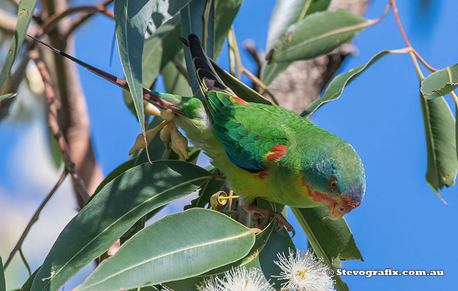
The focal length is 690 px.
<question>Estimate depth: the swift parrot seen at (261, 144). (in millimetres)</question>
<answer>424 mm</answer>
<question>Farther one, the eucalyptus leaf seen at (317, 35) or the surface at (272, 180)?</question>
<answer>the eucalyptus leaf seen at (317, 35)</answer>
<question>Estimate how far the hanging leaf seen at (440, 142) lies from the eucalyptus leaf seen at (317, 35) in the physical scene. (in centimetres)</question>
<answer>11.4 cm</answer>
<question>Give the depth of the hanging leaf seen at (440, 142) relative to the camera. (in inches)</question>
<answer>18.9 in</answer>
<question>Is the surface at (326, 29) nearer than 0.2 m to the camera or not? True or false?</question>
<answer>false</answer>
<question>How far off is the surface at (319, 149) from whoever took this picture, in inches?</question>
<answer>15.7 in</answer>
